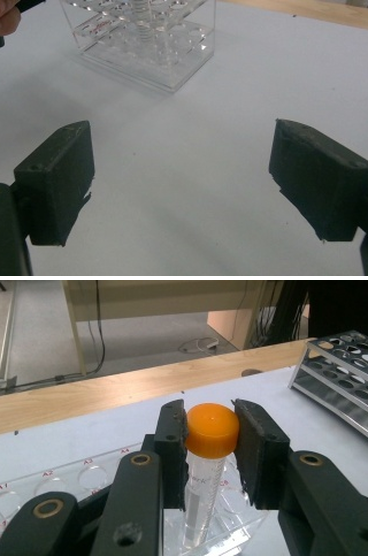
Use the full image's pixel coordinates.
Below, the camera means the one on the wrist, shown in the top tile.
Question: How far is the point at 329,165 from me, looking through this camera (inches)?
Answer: 3.0 in from the camera.

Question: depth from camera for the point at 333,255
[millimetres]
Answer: 160 mm from the camera.

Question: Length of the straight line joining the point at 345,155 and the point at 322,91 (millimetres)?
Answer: Best guess: 198 mm.

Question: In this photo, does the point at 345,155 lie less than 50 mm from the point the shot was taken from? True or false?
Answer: False

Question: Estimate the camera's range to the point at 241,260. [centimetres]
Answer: About 16.0 cm.

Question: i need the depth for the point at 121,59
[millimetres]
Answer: That's 301 mm.

